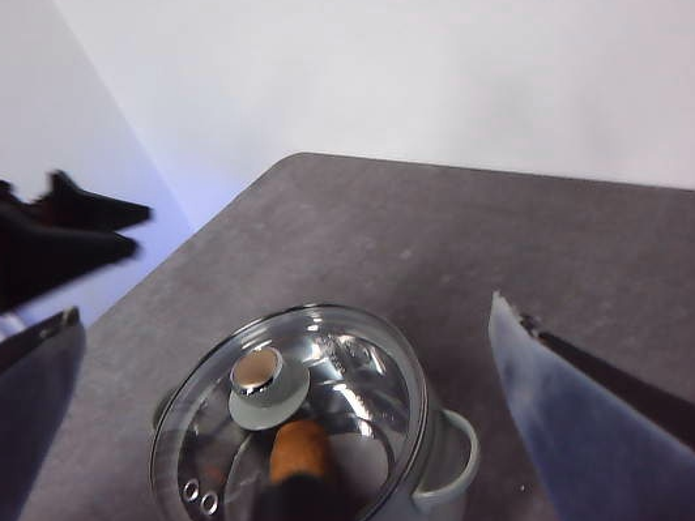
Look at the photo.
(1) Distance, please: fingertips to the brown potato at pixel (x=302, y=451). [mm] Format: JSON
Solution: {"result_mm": 384}
